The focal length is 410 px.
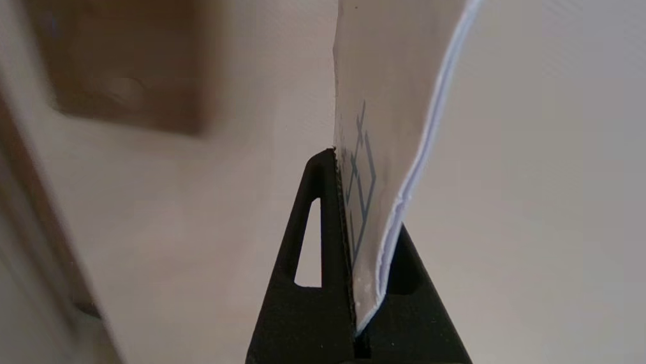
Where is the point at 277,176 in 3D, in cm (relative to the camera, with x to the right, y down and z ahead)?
(-2.4, -0.3, 21.0)

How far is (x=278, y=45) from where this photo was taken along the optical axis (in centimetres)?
16.7

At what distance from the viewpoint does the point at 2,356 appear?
63.7cm

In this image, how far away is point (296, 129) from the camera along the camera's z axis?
19.2cm

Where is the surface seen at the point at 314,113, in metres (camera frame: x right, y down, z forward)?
(-0.004, -0.031, 0.187)

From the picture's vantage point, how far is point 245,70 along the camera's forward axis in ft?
0.573

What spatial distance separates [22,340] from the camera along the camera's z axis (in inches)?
26.44

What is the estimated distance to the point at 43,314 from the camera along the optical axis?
2.318ft

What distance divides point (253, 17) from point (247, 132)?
5.4 centimetres

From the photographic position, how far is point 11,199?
577 millimetres

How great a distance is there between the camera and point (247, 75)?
17.6 centimetres

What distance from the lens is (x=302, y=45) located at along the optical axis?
16.6 cm

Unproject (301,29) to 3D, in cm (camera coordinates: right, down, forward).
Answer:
(-0.9, -6.0, 16.2)
